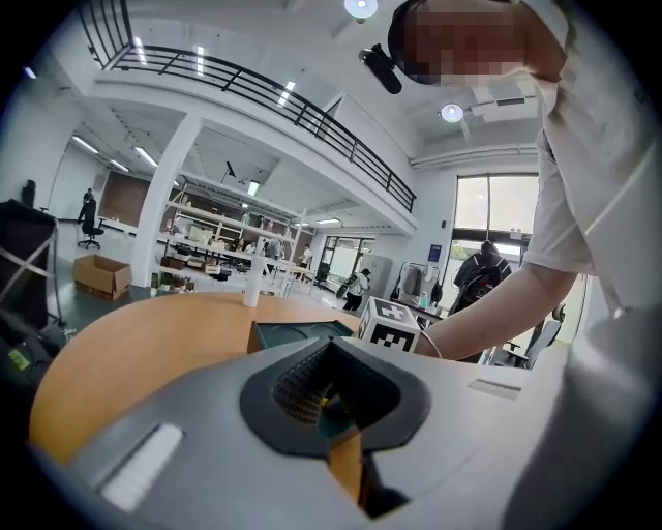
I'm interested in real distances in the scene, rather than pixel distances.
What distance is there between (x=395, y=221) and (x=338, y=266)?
3.332 m

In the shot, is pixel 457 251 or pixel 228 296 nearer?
pixel 228 296

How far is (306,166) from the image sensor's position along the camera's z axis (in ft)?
7.300

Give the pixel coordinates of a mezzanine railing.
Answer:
(259, 90)

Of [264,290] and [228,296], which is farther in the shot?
[264,290]

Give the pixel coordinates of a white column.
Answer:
[159, 201]

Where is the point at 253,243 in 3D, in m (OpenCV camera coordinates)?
(-3.393, -0.819, 6.502)

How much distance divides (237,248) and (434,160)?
5.559 m

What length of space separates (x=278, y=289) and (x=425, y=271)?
346.5cm

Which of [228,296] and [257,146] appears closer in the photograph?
[228,296]

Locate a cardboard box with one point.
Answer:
(100, 274)

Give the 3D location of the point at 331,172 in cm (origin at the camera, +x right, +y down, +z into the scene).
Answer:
(1.9, -152.9, 243.9)

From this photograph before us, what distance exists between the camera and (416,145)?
13.157 feet

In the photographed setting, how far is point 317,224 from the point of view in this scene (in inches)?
227.33

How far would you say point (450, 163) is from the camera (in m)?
3.385

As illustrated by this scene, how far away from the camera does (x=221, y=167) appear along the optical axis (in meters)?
3.060

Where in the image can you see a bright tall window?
(502, 223)

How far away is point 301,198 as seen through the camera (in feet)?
14.111

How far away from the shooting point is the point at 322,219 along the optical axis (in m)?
5.412

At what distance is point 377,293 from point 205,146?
5.603 meters

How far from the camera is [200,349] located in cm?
25.6
